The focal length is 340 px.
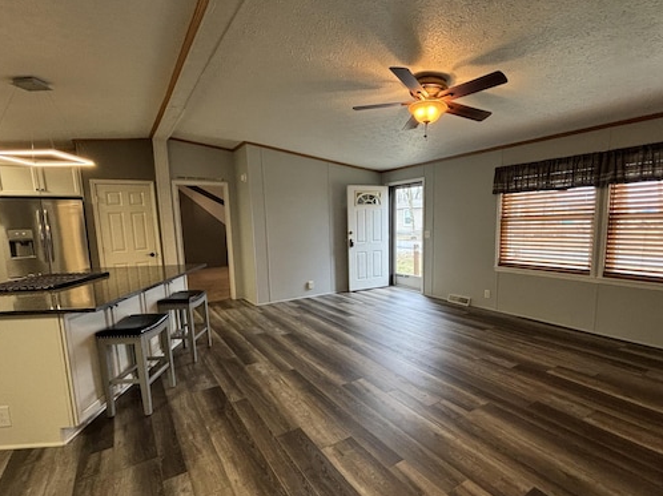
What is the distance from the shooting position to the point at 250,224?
208 inches

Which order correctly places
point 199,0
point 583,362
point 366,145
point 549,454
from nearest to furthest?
point 549,454, point 199,0, point 583,362, point 366,145

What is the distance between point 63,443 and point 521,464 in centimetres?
266

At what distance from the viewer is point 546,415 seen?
214 centimetres

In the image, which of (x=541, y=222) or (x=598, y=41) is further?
(x=541, y=222)

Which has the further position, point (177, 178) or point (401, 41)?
point (177, 178)

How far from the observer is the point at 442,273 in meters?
5.47

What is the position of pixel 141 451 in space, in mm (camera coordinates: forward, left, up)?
(1943, 1100, -1194)

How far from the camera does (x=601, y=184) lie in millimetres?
3524

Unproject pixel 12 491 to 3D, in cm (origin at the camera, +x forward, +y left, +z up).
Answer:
(167, 158, -122)

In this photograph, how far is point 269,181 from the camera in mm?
5395

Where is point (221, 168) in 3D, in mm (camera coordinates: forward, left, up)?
(5666, 1764, 1268)

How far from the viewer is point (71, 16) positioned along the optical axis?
2233 mm

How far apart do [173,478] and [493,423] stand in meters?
1.90

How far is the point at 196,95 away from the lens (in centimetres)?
350

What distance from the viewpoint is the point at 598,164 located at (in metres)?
3.54

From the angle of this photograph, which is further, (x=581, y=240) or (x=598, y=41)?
(x=581, y=240)

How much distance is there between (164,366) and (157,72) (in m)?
2.49

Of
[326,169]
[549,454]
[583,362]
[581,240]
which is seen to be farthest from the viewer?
[326,169]

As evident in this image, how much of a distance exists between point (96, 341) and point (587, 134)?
4.95 m

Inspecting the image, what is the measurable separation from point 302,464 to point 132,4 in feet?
9.35

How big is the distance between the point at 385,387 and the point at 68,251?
4.71 meters

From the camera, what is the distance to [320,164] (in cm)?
587
